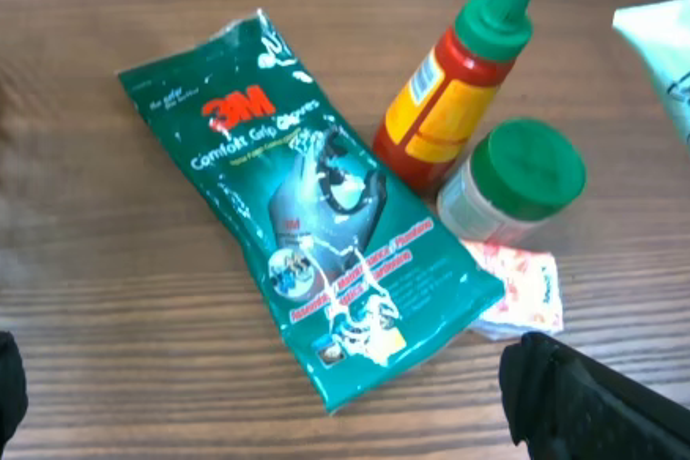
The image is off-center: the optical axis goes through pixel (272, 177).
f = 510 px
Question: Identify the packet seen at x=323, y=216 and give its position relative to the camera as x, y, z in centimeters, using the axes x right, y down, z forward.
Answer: (3.6, 2.7, 35.0)

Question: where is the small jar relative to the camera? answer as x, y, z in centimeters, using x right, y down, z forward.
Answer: (14.8, 0.3, 30.9)

